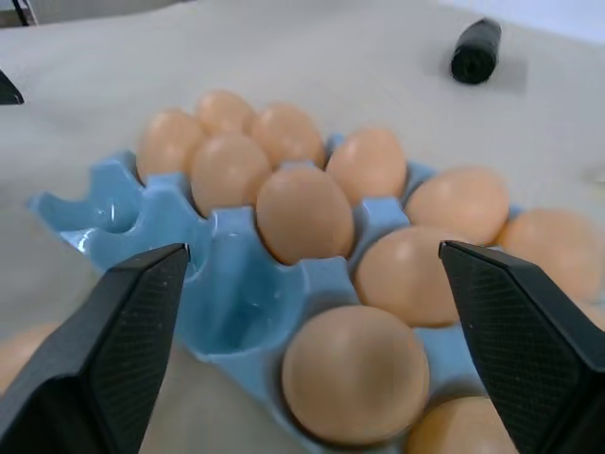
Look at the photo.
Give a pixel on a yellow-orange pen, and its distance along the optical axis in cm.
I can't tell, because I don't see any yellow-orange pen.
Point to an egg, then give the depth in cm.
[354, 374], 10.3 centimetres
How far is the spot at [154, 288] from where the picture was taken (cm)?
That's 7.7 centimetres.
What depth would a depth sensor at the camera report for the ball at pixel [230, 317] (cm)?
This photo doesn't show any ball.
